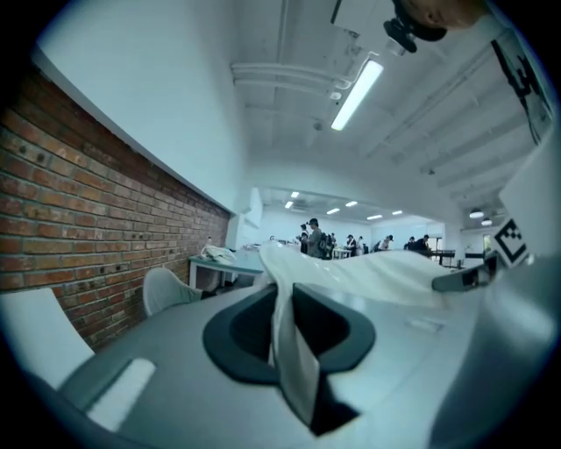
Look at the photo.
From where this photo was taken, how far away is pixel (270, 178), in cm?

268.0

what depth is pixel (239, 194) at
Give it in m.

2.516

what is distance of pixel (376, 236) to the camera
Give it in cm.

502.5

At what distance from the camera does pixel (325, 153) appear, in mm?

2926

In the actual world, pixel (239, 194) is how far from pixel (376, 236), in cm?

568.4

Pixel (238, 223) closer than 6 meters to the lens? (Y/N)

Y

